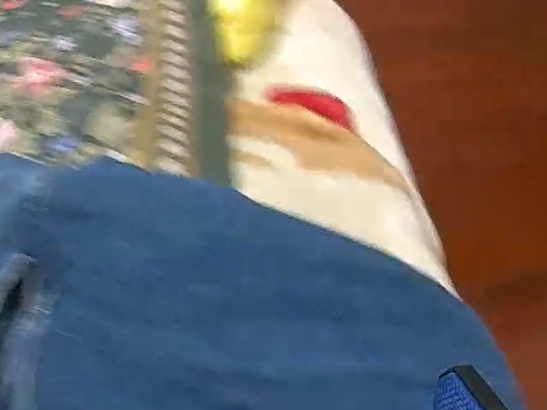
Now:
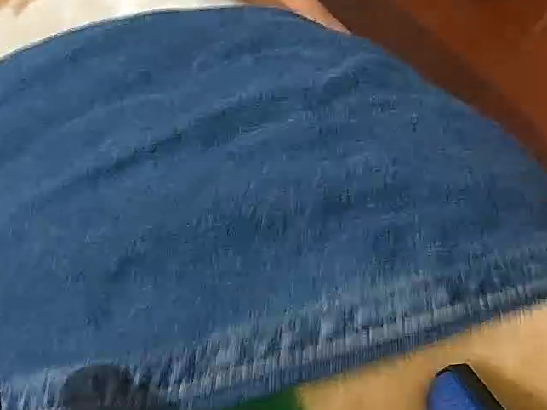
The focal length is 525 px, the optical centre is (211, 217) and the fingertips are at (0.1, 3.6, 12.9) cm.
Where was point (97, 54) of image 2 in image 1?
[395, 285]
